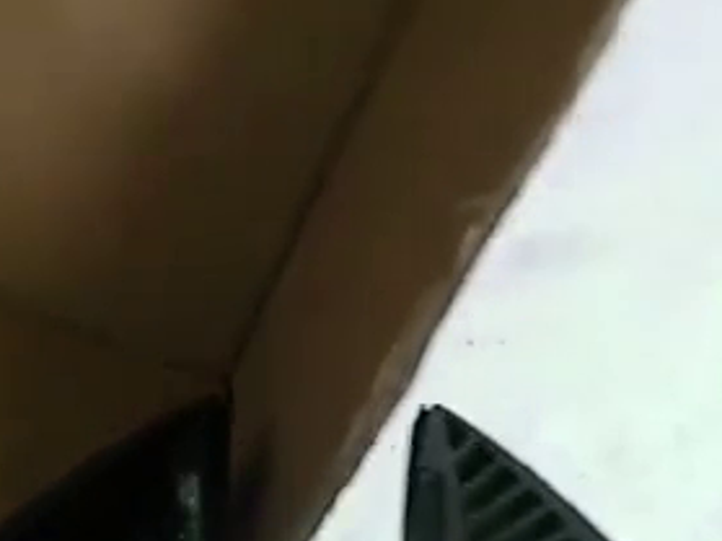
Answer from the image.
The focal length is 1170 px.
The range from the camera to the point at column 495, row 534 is 111 mm.
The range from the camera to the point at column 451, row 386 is 156 mm.
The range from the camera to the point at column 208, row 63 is 135 mm.
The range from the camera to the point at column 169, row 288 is 148 mm.
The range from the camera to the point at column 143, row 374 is 151 mm.
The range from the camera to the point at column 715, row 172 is 140 mm.
